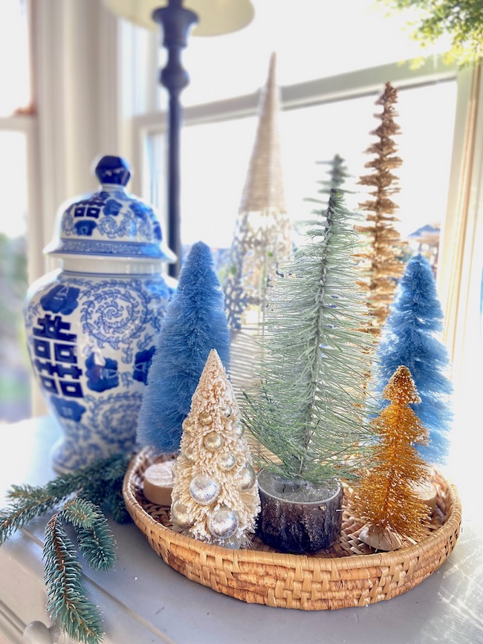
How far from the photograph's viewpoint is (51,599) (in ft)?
1.26

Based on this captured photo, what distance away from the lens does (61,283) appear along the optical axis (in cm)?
62

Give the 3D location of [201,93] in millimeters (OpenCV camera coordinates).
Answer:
(-95, -534, 1127)

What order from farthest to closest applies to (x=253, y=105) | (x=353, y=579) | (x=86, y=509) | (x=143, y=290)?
(x=253, y=105) > (x=143, y=290) > (x=86, y=509) > (x=353, y=579)

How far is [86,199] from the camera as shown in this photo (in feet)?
2.12

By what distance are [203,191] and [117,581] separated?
878 mm

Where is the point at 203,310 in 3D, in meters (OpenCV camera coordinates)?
(-0.04, -0.01, 0.51)

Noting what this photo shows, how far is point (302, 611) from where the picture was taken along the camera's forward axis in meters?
0.40

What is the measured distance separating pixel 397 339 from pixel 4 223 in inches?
53.2

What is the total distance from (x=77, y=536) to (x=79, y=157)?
1.07 meters

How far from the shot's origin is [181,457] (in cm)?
44

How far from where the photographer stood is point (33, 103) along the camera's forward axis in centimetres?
130

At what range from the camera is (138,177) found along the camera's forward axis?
4.05 feet

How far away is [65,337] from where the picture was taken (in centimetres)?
59

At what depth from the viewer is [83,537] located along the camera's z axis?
0.46 m

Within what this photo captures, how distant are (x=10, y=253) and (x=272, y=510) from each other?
4.99 feet

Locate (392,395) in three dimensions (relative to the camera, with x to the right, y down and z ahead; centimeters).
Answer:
(14, 7, 44)

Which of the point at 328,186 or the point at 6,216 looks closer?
the point at 328,186

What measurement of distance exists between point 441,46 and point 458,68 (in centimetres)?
6

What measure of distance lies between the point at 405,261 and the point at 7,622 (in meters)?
0.63

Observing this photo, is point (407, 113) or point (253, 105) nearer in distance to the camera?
point (407, 113)

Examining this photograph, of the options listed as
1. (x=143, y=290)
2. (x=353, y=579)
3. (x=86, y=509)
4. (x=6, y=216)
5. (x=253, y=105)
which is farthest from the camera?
(x=6, y=216)

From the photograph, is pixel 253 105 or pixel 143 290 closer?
pixel 143 290
